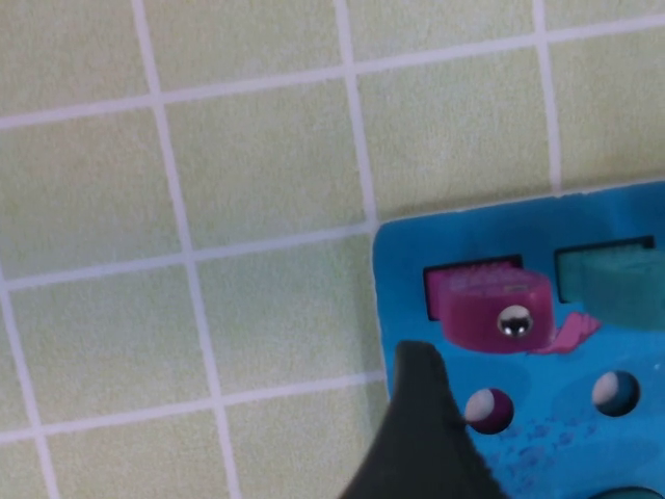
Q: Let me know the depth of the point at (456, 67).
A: About 158mm.
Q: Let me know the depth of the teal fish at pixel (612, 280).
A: About 134mm.
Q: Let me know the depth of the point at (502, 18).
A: About 157mm.
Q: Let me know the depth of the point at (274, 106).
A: About 159mm.
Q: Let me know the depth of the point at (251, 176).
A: About 161mm.
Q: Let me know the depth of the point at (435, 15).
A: About 157mm.
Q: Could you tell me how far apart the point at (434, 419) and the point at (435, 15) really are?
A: About 110mm.
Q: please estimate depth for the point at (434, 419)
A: About 82mm.
